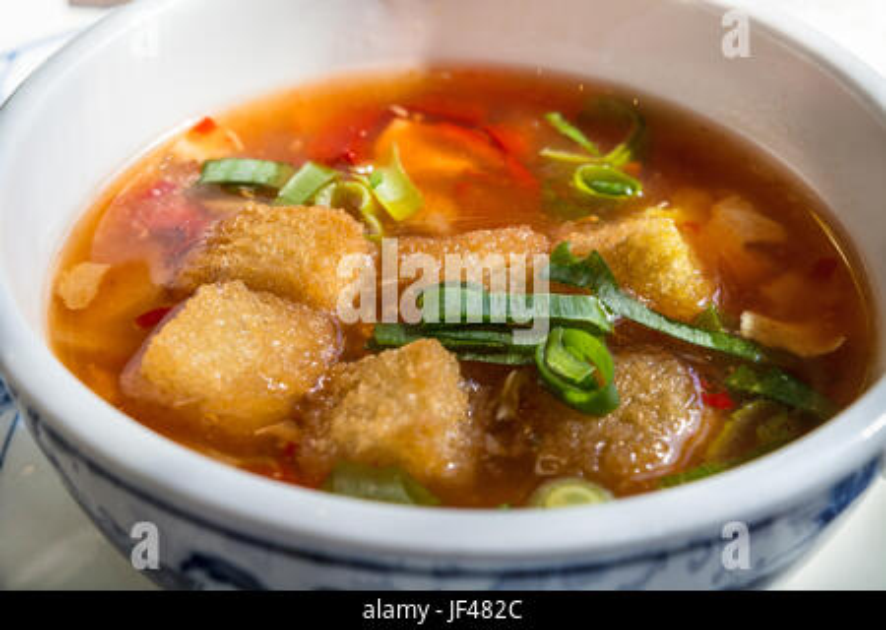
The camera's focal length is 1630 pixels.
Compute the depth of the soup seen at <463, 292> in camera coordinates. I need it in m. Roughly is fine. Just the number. 0.22
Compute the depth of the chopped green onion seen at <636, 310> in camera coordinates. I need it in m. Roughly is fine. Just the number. 0.22
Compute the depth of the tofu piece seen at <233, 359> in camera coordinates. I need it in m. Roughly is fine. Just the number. 0.21
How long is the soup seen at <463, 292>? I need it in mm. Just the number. 113
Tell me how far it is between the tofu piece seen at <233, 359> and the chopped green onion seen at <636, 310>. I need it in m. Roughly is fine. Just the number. 0.05
